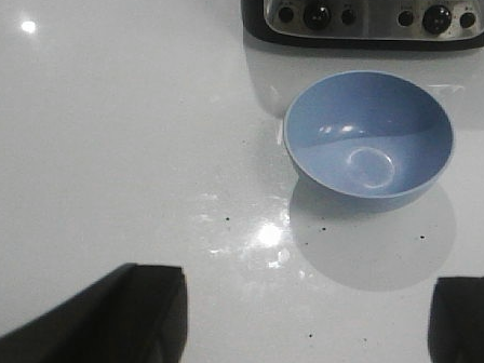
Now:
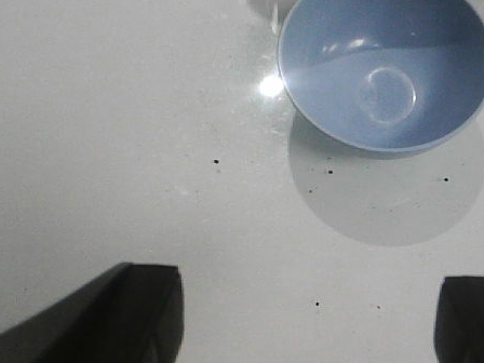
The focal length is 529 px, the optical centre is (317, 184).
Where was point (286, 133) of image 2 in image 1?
[287, 198]
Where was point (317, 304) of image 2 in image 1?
[310, 335]
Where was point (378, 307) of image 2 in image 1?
[365, 341]
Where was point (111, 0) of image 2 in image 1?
[148, 100]
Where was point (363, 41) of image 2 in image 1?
[351, 128]
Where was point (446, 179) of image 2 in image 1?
[422, 237]
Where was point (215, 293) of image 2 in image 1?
[219, 327]
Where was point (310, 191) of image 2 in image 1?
[306, 244]
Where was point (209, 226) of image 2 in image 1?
[217, 271]
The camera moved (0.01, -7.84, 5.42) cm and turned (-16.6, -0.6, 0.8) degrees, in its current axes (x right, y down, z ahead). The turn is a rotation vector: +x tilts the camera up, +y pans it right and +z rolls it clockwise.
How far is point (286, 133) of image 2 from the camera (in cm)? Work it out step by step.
Match in image 1: (287, 198)
Lens distortion: small
Corrected for the turn = (287, 198) rotated by (16.6, 0.6, -0.8) degrees = (291, 42)
Shift in y = 42 - 133 = -91 px
Pixels from centre = 42 - 184 = -142 px
Depth = (focal length × move down - pixels from centre × move ahead) / shift = (529 × (-7.84) - (-142) × 5.42) / (-91) = (-4147.36 - (-769.64)) / (-91) = -3377.72 / (-91) = 37.1 cm
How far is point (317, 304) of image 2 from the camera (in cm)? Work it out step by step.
Match in image 1: (310, 335)
Lens distortion: small
Corrected for the turn = (310, 335) rotated by (16.6, 0.6, -0.8) degrees = (317, 178)
Shift in y = 178 - 304 = -126 px
Pixels from centre = 178 - 184 = -6 px
Depth = (focal length × move down - pixels from centre × move ahead) / shift = (529 × (-7.84) - (-6) × 5.42) / (-126) = (-4147.36 - (-32.52)) / (-126) = -4114.84 / (-126) = 32.7 cm
